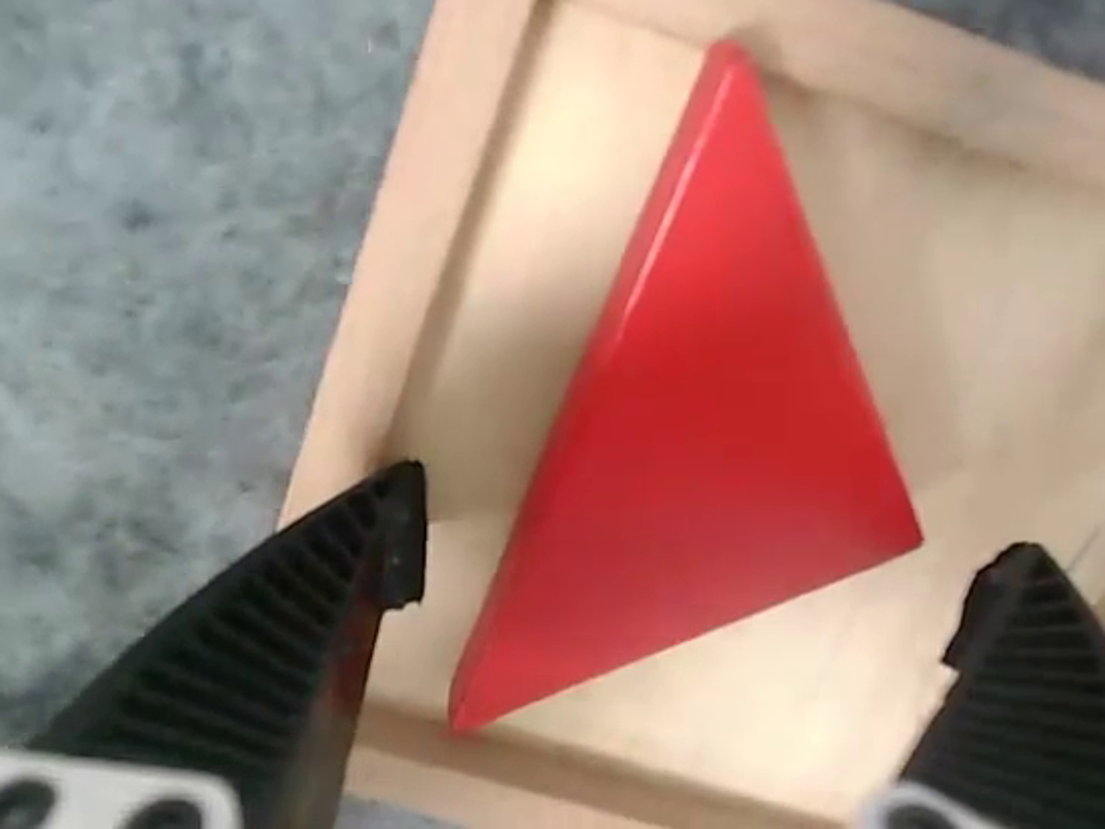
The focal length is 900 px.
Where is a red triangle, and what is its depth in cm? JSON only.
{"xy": [725, 449], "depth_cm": 11.5}
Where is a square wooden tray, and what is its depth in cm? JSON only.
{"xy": [427, 269], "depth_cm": 11.3}
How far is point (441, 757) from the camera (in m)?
0.138
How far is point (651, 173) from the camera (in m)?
0.111
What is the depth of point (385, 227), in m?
0.111
